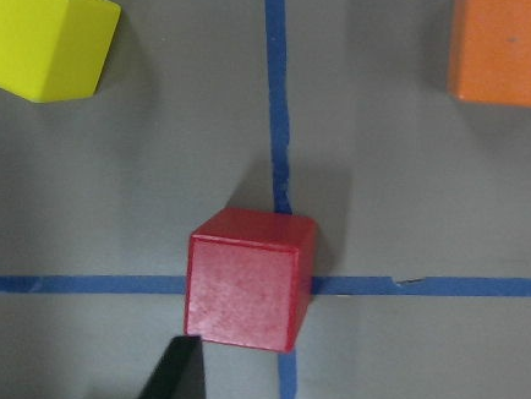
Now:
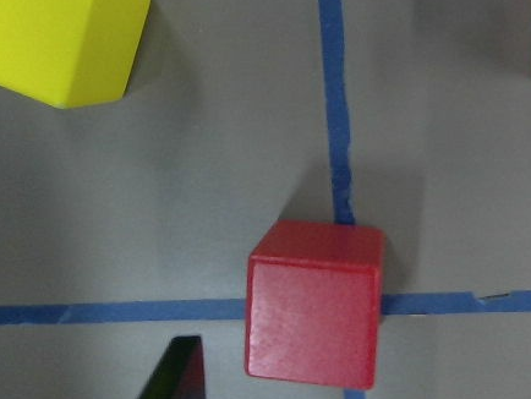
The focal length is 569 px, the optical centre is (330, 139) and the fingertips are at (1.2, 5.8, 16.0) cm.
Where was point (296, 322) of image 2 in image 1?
[228, 292]
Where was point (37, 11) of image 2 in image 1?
[18, 19]
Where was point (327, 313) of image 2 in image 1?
[255, 286]
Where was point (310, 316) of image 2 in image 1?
[240, 287]
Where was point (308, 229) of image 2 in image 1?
[250, 216]
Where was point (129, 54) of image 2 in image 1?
[99, 57]
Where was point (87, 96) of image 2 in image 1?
[60, 92]
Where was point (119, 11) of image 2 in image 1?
[90, 20]
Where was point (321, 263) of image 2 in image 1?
[251, 242]
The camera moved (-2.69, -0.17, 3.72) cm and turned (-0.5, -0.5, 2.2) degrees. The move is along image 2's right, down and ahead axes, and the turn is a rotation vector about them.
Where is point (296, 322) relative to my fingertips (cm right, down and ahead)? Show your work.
Match in image 1: (228, 292)
Lens distortion: small
Corrected for the turn = (228, 292) rotated by (0.5, 0.5, -2.2) degrees = (239, 290)
Shift in x = 239 − 296 = -57 px
Pixels from centre = 239 − 330 = -91 px
Depth = (focal length × move right − pixels from centre × move ahead) / shift = (569 × (-2.69) − (-91) × 3.72) / (-57) = (-1530.61 − (-338.52)) / (-57) = -1192.09 / (-57) = 20.9 cm
Right of the camera = (x − centre x) × depth / focal length = (296 − 330) × 20.9 / 569 = -1.2 cm
Down from the camera = (y − centre y) × depth / focal length = (322 − 139) × 20.9 / 569 = 6.7 cm
From the fingertips = (right, down, depth) − fingertips = (-1.2, 6.7, 20.9) − (1.2, 5.8, 16.0) = (-2.4, 0.9, 4.9) cm
Would the fingertips close on that exact spot? no
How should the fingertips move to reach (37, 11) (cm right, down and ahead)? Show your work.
Match in image 1: (18, 19)
Lens distortion: small
Corrected for the turn = (18, 19) rotated by (0.5, 0.5, -2.2) degrees = (19, 26)
Shift in x = 19 − 37 = -18 px
Pixels from centre = 19 − 330 = -311 px
Depth = (focal length × move right − pixels from centre × move ahead) / shift = (569 × (-2.69) − (-311) × 3.72) / (-18) = (-1530.61 − (-1156.92)) / (-18) = -373.69 / (-18) = 20.8 cm
Right of the camera = (x − centre x) × depth / focal length = (37 − 330) × 20.8 / 569 = -10.7 cm
Down from the camera = (y − centre y) × depth / focal length = (11 − 139) × 20.8 / 569 = -4.7 cm
From the fingertips = (right, down, depth) − fingertips = (-10.7, -4.7, 20.8) − (1.2, 5.8, 16.0) = (-11.9, -10.5, 4.8) cm
Would the fingertips close on that exact spot? no
